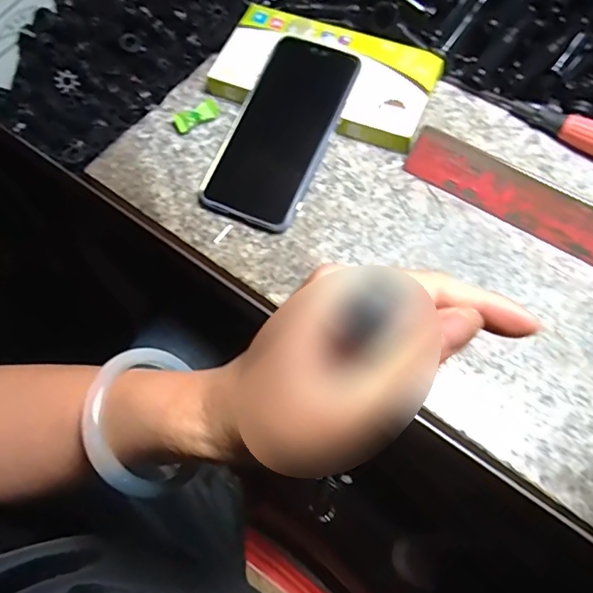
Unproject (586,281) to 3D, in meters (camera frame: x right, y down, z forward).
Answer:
(0.205, -0.011, 0.358)

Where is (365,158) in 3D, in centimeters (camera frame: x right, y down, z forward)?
(5.5, -11.1, 40.9)

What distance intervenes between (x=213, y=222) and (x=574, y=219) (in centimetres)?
26.2

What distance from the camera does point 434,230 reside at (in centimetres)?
37.8

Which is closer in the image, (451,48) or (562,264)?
(562,264)

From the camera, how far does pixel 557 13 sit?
0.416 metres

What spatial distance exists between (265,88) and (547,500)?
0.351m

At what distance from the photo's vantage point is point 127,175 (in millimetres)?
408

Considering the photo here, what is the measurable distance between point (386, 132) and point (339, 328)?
0.898 ft

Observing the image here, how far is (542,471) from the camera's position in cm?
30.5

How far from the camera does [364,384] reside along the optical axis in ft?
0.588

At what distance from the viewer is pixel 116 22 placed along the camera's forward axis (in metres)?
0.468

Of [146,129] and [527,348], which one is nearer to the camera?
[527,348]

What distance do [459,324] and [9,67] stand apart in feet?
1.551

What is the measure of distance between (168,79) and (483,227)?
0.318 metres

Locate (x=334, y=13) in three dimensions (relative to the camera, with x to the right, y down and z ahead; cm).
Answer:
(3.5, -25.8, 46.3)

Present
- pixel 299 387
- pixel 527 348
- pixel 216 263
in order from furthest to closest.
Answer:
pixel 216 263 > pixel 527 348 > pixel 299 387

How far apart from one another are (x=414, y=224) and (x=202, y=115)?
0.198 meters

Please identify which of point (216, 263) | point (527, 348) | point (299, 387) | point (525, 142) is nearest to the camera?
point (299, 387)

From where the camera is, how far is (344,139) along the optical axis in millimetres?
416

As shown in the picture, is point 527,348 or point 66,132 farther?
point 66,132

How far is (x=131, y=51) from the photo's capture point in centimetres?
47.7

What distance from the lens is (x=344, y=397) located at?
0.585ft
